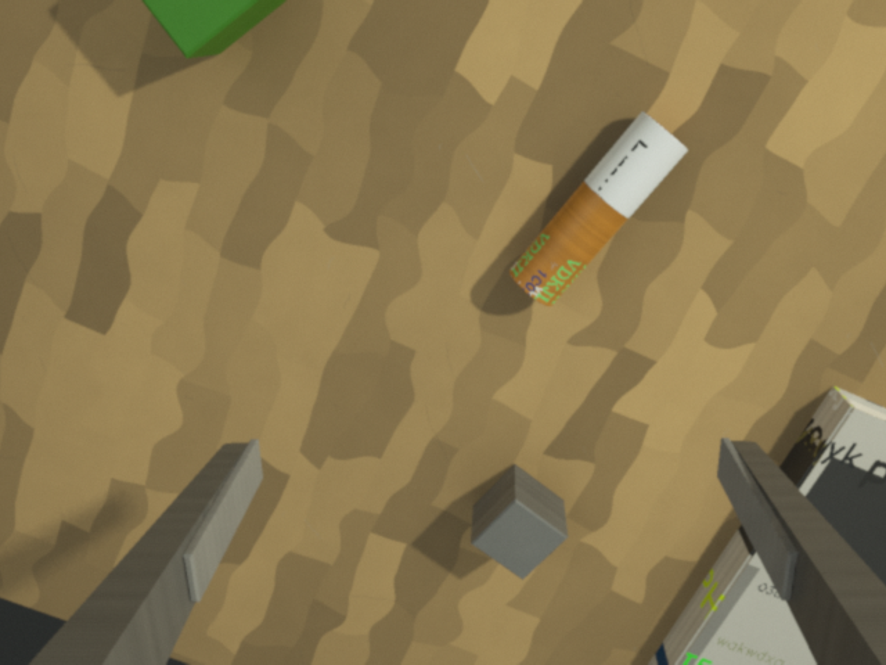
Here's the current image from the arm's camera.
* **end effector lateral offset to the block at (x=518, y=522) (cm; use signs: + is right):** 1.1
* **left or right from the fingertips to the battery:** right
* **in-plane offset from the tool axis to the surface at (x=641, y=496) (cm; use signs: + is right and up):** 5.8, -10.0
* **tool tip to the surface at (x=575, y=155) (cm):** 15.1
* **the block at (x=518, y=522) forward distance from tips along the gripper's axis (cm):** 12.4
